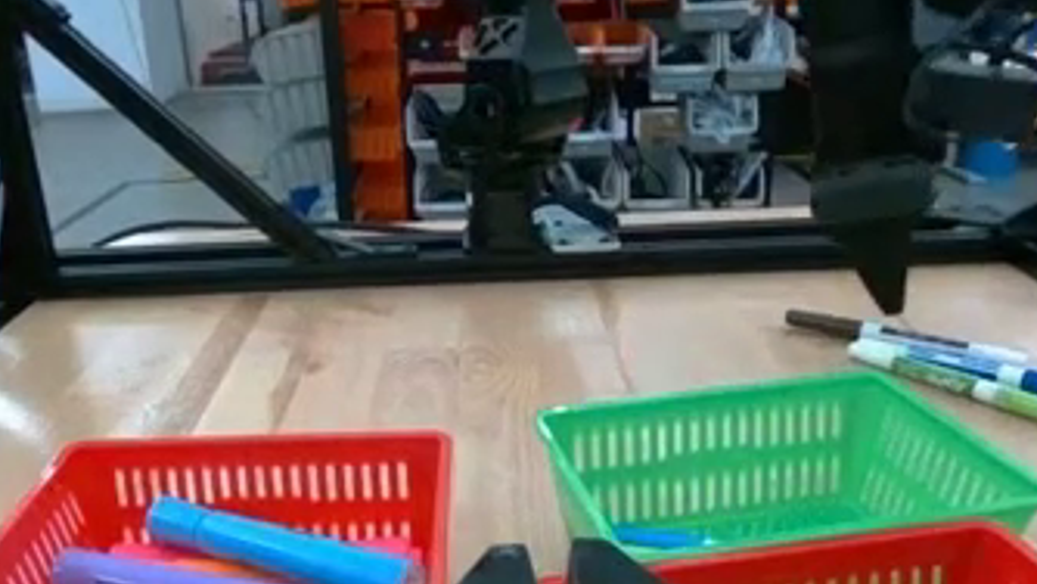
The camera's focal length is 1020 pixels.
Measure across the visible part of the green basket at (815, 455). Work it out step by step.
Real span ≈ 15.2 cm
Edges: (558, 482), (991, 446)
Span in the image = √((991 - 558)² + (482 - 446)²) = 434 px
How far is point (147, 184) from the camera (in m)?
3.341
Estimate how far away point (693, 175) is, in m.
2.226
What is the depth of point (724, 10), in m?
2.109
